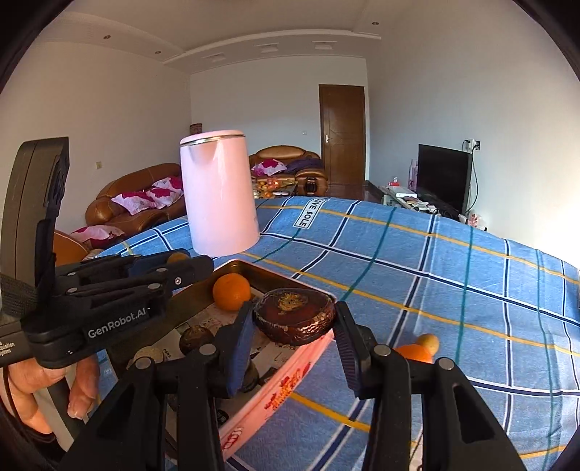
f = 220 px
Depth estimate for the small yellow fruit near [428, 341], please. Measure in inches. about 6.7 inches
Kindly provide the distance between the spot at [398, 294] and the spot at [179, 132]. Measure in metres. about 4.486 metres
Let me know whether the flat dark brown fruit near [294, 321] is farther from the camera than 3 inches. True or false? true
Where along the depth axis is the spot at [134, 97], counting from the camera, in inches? about 81.8 inches
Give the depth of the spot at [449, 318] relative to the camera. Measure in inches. about 8.4 inches
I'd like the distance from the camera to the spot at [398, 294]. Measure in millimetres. about 266 millimetres
